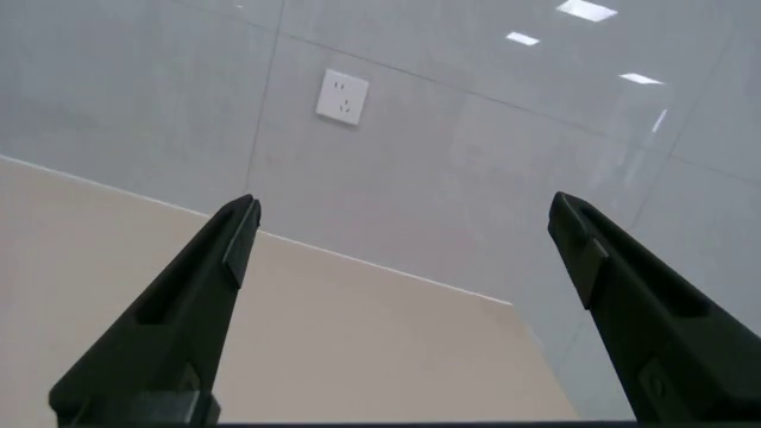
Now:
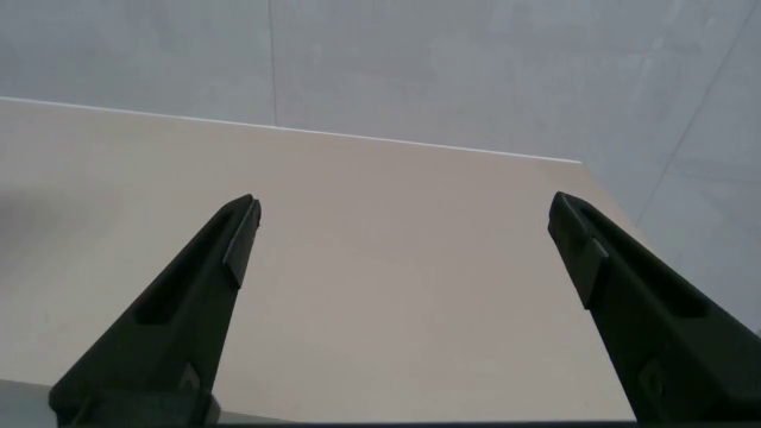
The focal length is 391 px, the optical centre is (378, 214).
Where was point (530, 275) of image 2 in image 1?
[461, 411]
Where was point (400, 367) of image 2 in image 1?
out of view
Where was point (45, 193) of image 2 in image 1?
out of view
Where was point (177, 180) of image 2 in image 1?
[131, 258]
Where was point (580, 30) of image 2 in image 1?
[522, 190]
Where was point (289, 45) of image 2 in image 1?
[271, 151]
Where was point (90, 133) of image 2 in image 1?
[49, 193]
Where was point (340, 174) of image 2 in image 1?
[295, 279]
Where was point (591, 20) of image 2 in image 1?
[531, 184]
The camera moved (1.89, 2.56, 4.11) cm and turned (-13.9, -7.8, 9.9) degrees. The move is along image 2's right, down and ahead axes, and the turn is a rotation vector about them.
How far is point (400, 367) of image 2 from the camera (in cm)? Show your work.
Match in image 1: out of view, so can't triangulate
Depth ≈ 35.3 cm
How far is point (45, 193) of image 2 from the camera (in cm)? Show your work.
Match in image 1: out of view, so can't triangulate
Depth ≈ 51.5 cm
